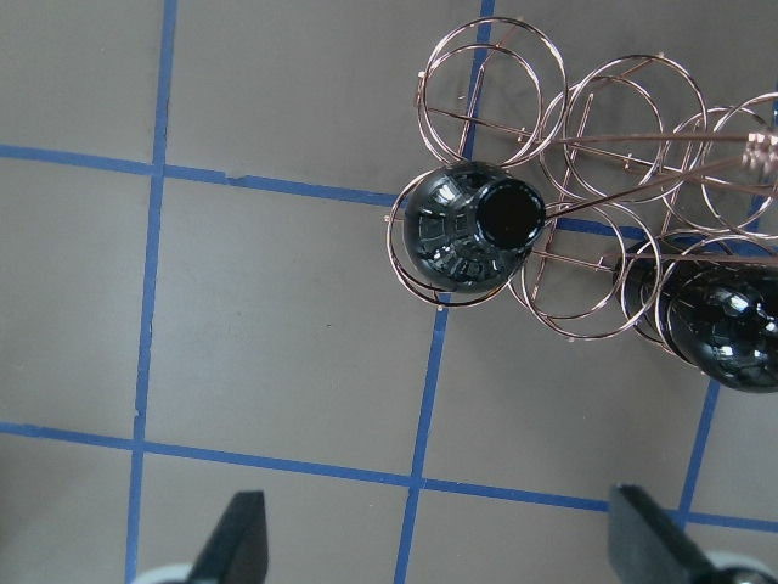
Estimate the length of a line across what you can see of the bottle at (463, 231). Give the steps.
Actual size ≈ 7.0 cm
Endpoints: (433, 283), (501, 168)
Size in pixels = √((501 − 433)² + (283 − 168)²) = 134 px
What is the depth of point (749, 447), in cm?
48.4
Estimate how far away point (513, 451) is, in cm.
48.7
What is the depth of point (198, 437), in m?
0.489
